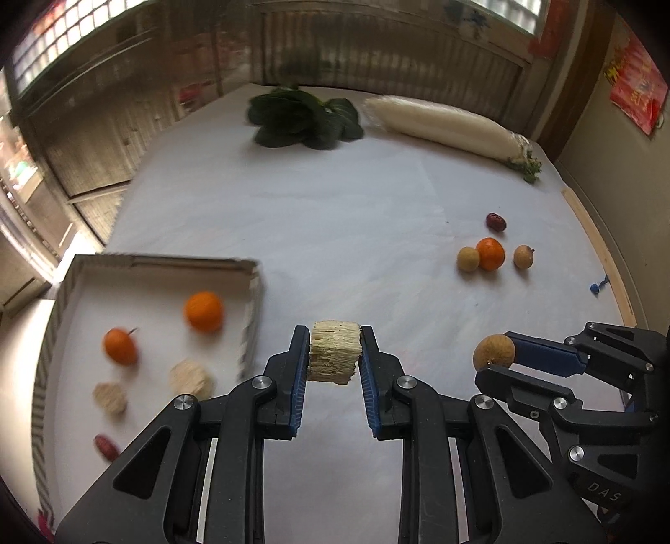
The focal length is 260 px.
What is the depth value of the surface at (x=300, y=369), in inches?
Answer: approximately 3.5 in
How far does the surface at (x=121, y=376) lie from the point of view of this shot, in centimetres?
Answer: approximately 15.2 cm
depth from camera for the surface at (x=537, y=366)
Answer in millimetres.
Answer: approximately 106 mm
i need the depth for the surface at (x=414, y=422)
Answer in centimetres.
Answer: approximately 6.3 cm
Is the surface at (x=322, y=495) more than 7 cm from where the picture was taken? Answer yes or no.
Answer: yes
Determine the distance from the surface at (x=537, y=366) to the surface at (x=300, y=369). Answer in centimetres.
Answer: approximately 13.3 cm
